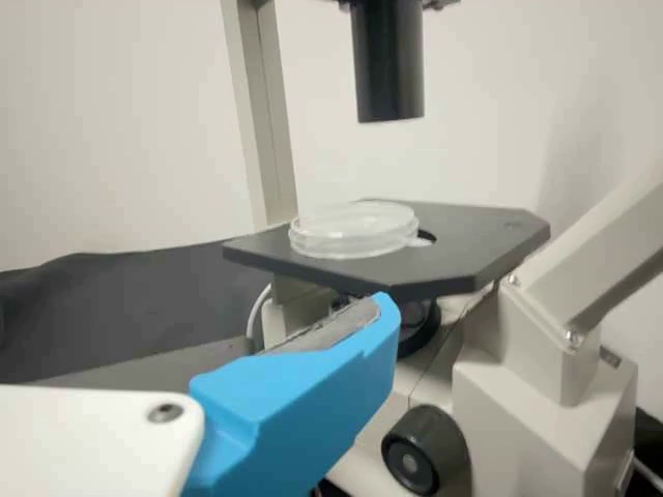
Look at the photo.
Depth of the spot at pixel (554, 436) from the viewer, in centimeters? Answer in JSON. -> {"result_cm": 22.2}
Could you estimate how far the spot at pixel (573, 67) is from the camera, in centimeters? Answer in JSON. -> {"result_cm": 58.0}
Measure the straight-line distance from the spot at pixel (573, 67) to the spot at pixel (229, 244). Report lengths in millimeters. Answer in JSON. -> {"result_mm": 507}
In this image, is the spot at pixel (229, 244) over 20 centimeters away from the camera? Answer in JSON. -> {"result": true}
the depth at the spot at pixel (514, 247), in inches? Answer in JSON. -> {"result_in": 10.6}
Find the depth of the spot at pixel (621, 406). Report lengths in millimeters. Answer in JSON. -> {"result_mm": 249}
